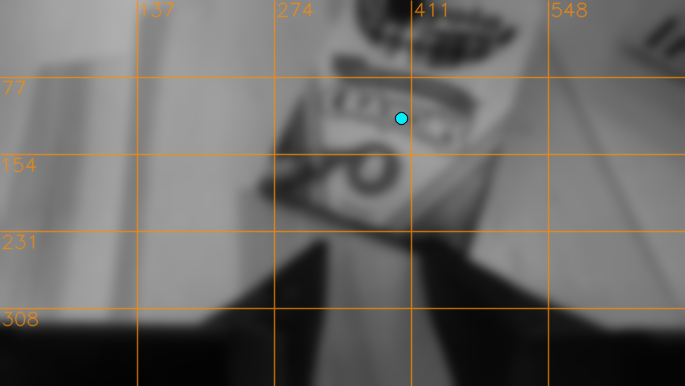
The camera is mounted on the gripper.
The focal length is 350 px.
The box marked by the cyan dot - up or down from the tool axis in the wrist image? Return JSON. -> {"result": "up"}
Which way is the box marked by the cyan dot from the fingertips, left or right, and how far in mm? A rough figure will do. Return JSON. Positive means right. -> {"right_mm": 9}
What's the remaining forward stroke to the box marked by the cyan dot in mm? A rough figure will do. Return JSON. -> {"result_mm": 25}
